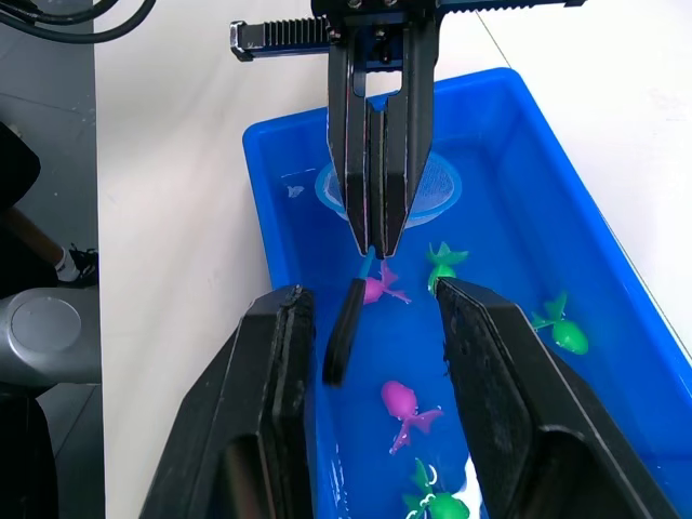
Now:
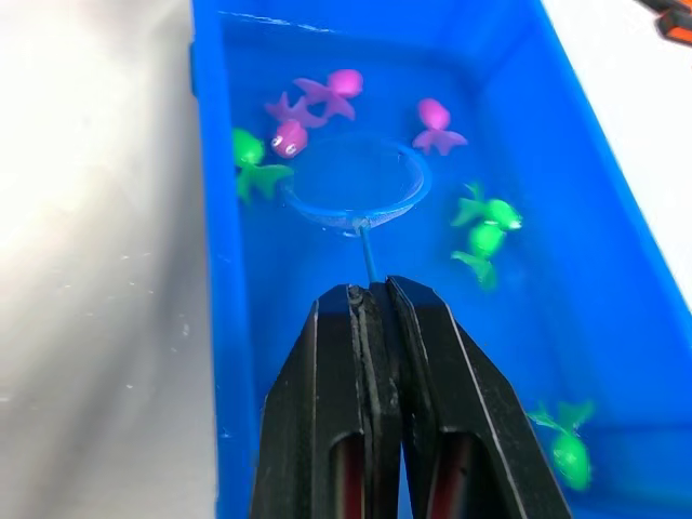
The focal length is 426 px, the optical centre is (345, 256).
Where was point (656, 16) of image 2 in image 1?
out of view
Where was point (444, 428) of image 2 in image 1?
on the gripper
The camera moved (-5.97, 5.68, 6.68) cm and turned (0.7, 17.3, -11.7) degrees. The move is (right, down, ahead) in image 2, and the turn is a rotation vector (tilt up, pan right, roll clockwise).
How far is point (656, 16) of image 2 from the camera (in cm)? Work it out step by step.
Same point in image 1: out of view, so can't triangulate
Depth ~ 51.0 cm
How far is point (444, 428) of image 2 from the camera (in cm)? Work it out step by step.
Same point in image 1: it moves with the camera, so can't triangulate
Depth ~ 5.5 cm
